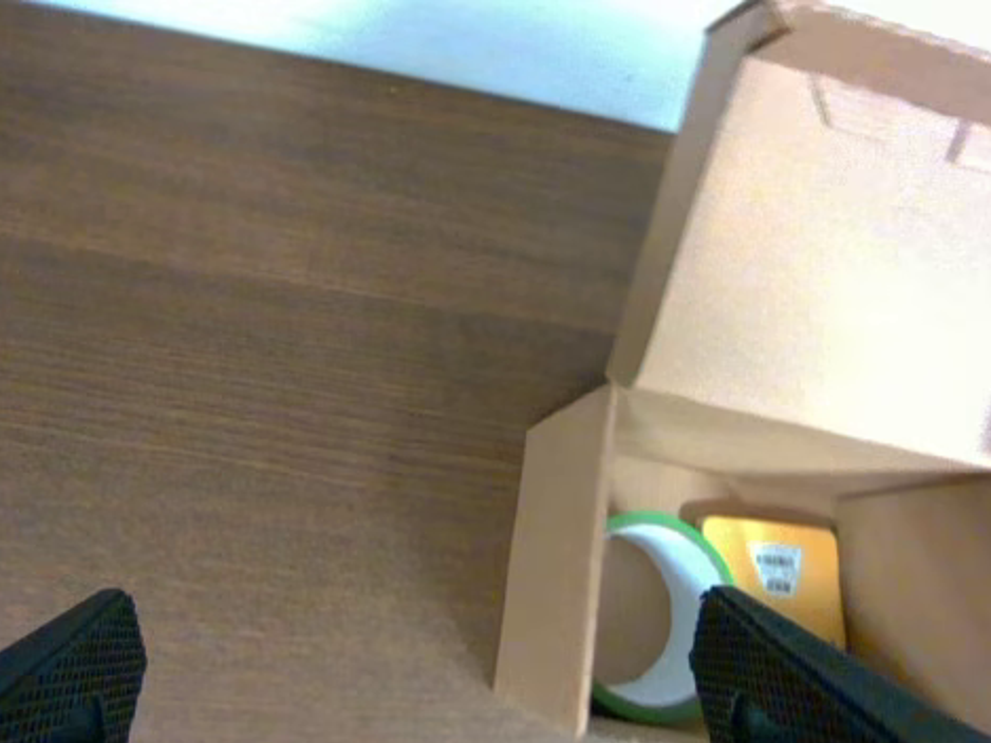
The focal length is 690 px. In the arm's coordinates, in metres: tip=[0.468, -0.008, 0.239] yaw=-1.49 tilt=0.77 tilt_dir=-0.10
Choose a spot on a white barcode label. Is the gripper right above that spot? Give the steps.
White barcode label: at (778, 558)
Where the gripper would land: (333, 600)
Offset right in the image ≈ 0.230 m
Offset up in the image ≈ 0.021 m
Image right, in the arm's axes = (cos(yaw), sin(yaw)) = (cos(-1.49), sin(-1.49)) = (0.081, -0.997)
Image up, in the arm's axes = (-sin(yaw), cos(yaw)) = (0.997, 0.081)
Move = offset right × image right + offset up × image up = 0.230 × (0.081, -0.997) + 0.021 × (0.997, 0.081) = (0.040, -0.228) m
New position = tip + move = (0.468, -0.008) + (0.040, -0.228) = (0.508, -0.236) m
Length of the move = √(0.040² + (-0.228)²) = 0.231 m
Lined up (within 0.02 m)? 0.231 ≥ 0.02, so no
